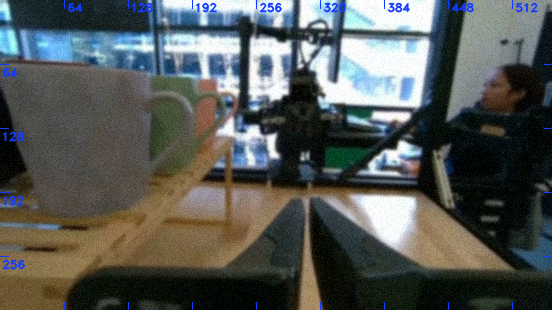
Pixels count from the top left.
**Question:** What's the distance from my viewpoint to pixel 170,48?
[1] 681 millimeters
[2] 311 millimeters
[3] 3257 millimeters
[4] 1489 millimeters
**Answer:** [3]

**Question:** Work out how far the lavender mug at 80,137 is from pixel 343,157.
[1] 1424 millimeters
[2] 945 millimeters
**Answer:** [1]

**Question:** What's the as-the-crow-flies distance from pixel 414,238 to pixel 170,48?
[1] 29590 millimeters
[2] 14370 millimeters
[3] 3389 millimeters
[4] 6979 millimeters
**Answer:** [3]

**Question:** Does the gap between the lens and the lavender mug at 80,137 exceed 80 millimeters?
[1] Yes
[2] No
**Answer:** [1]

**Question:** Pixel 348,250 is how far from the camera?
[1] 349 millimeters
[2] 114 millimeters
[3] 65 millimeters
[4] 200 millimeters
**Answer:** [3]

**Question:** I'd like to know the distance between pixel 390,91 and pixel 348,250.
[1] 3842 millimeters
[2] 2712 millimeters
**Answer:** [1]

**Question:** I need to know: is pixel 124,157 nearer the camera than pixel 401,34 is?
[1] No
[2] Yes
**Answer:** [2]

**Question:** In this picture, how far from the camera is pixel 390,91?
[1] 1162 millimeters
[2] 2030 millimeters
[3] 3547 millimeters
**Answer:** [3]

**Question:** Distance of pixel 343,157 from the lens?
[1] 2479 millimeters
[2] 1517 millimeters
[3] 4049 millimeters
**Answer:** [2]

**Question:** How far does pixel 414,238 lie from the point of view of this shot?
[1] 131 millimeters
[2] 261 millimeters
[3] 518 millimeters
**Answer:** [3]

